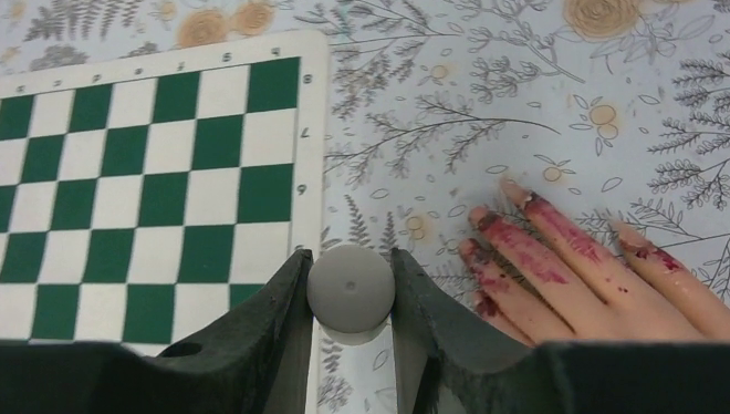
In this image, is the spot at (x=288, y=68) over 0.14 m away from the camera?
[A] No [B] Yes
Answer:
[B]
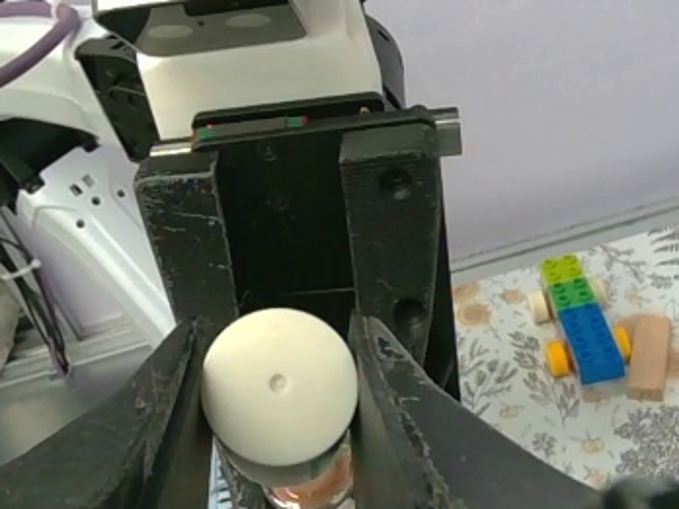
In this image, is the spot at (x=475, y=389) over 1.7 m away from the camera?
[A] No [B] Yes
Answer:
[A]
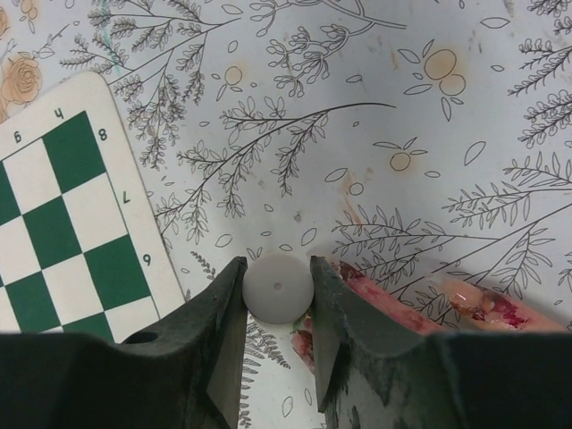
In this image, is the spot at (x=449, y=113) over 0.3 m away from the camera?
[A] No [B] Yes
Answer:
[A]
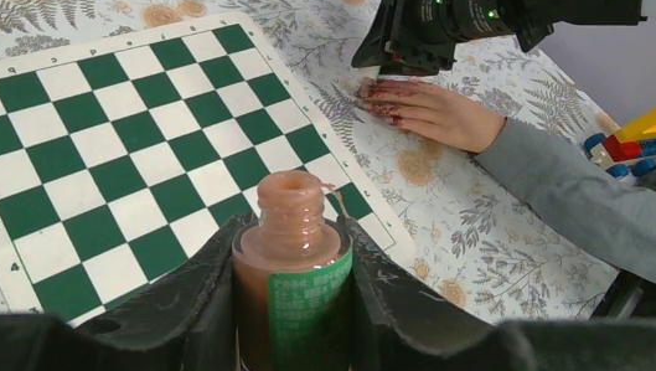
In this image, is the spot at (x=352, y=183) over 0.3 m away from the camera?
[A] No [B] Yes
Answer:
[B]
